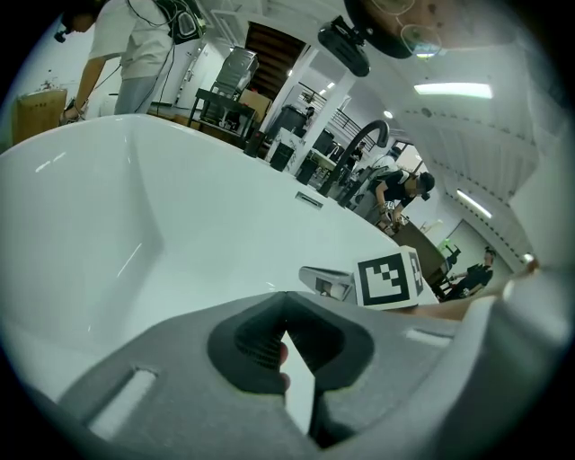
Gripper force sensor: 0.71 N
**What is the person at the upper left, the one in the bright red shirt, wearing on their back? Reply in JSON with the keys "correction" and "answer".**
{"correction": "The person's shirt is white, not bright red.", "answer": "a dark backpack-like pack"}

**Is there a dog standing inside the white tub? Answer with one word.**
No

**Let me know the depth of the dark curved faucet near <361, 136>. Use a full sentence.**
From the viewpoint of this photo, the dark curved faucet near <361, 136> is 36.3 centimetres away.

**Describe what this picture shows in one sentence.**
A fisheye view from a gripper with dark fingertips looks over a glossy white tub, with a cube bearing a black-and-white marker nearby and several people working in a bright, equipment-filled room behind it.

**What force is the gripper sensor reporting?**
The gripper force sensor reports 0.71 N.

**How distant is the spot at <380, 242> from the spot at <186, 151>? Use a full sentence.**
The spot at <186, 151> and the spot at <380, 242> are 92.4 centimetres apart.

